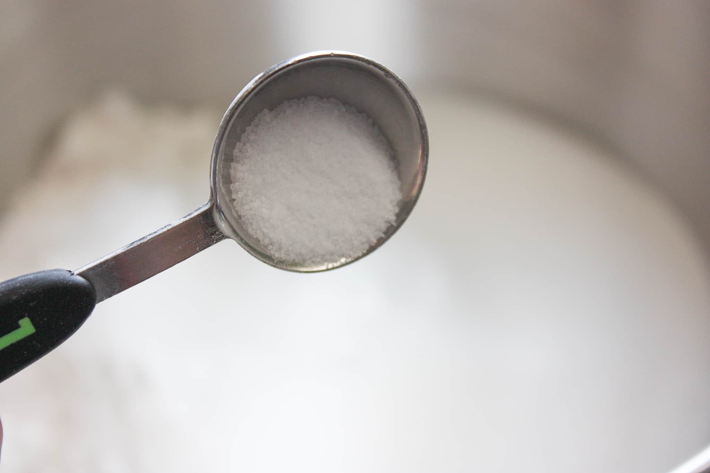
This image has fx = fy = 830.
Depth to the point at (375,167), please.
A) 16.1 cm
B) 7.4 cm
A) 16.1 cm
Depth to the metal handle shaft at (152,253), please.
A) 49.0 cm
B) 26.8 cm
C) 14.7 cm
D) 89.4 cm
C) 14.7 cm
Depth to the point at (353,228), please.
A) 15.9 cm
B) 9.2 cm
A) 15.9 cm
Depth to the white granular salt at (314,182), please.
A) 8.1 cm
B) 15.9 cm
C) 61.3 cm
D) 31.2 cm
B) 15.9 cm
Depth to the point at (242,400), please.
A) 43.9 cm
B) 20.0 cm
B) 20.0 cm
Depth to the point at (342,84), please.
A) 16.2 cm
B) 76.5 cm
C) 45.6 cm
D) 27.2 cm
A) 16.2 cm
